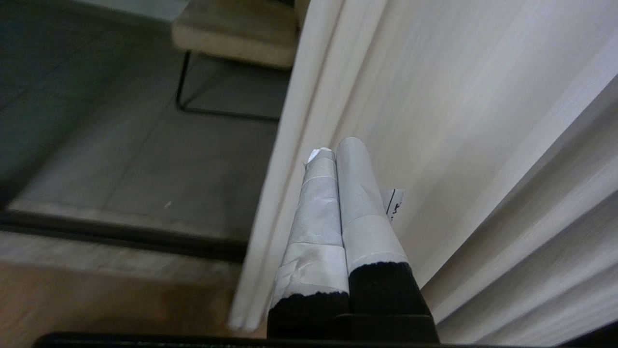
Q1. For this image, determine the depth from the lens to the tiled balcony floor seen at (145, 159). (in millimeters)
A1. 1273 millimeters

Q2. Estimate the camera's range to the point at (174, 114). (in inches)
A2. 58.0 inches

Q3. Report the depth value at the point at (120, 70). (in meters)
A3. 1.608 meters

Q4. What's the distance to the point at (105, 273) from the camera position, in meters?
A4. 0.925 meters

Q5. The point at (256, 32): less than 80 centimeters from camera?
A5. No

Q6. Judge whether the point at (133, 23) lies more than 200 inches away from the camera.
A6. No

